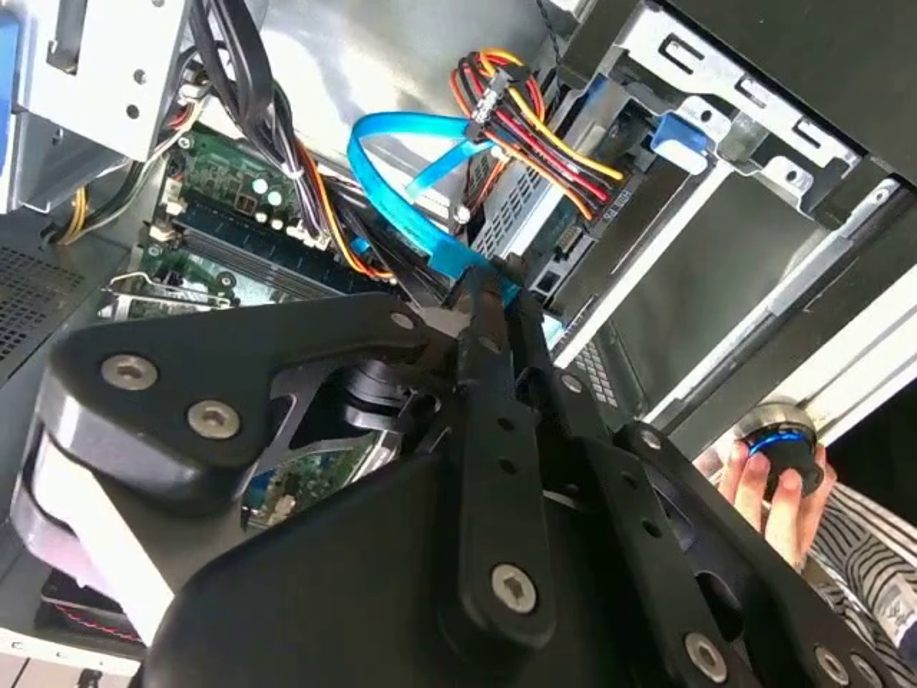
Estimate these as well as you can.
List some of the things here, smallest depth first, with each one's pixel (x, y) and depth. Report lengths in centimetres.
multicolored wire bundle: [516, 123]; 16.9 cm
black wire bundle: [254, 102]; 20.3 cm
multicolored wire bundle: [331, 222]; 27.1 cm
multicolored wire bundle: [82, 222]; 30.7 cm
green motherboard: [212, 166]; 30.8 cm
green motherboard: [181, 281]; 34.5 cm
green motherboard: [301, 483]; 45.0 cm

